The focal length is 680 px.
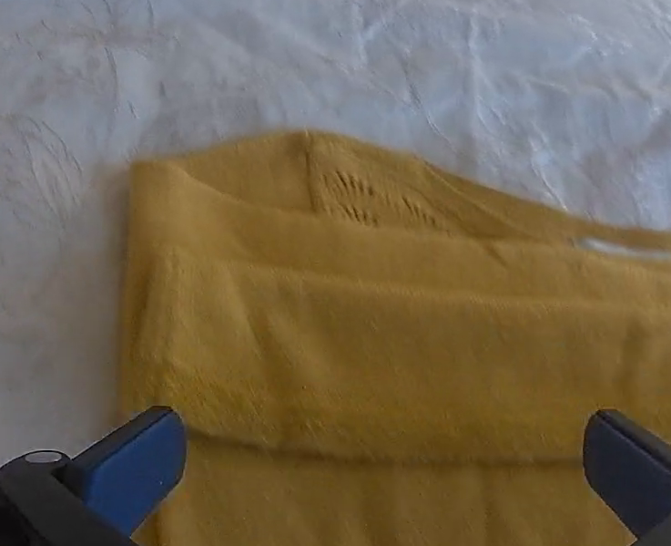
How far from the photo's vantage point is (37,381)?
194 mm

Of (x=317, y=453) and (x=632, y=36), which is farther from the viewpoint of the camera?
(x=632, y=36)

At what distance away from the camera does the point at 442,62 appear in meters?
0.331

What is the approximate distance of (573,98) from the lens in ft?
1.101

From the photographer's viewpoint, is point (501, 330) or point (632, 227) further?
point (632, 227)

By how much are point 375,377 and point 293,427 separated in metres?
0.031

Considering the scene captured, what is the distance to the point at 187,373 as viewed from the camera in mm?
199

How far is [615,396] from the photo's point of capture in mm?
218

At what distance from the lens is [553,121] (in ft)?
1.063

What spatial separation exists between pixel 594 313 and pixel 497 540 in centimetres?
9.7

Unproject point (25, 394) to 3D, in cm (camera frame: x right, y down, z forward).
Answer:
(-9.6, 3.7, 19.1)

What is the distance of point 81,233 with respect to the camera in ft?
0.750

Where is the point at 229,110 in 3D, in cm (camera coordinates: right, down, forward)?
(-4.5, -6.8, 27.9)

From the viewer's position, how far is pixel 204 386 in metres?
0.197

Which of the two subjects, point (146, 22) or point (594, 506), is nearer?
point (594, 506)

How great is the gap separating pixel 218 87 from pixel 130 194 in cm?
7.2

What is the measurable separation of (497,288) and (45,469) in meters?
0.180

